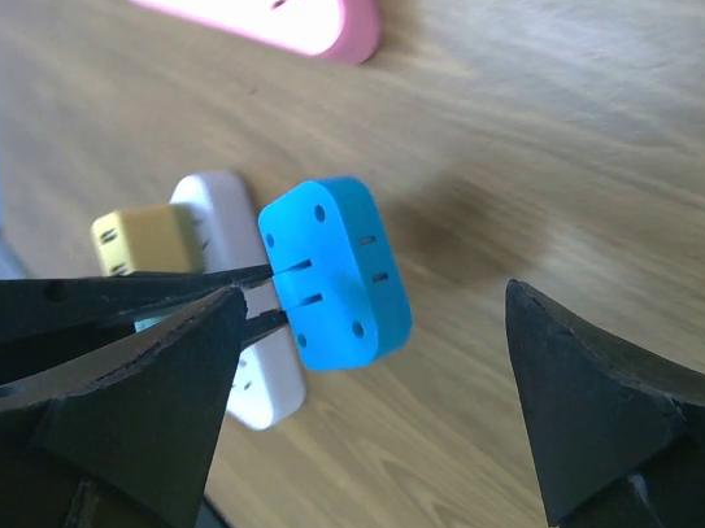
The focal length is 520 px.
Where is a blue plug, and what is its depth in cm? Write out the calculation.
Location: (339, 286)
Opposite edges: (304, 182), (365, 365)
Span in the image = √((365 − 304)² + (365 − 182)²) = 193 px
True span ≈ 6.4 cm
Distance from the camera = focal length × true span ÷ span in the image = 520 × 6.4 ÷ 193 = 17.2 cm
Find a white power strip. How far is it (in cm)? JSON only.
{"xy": [269, 383], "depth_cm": 28.7}
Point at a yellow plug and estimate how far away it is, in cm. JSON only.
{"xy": [143, 238], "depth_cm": 25.9}
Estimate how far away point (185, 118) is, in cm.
33.4
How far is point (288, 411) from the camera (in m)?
0.30
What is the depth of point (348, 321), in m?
0.17
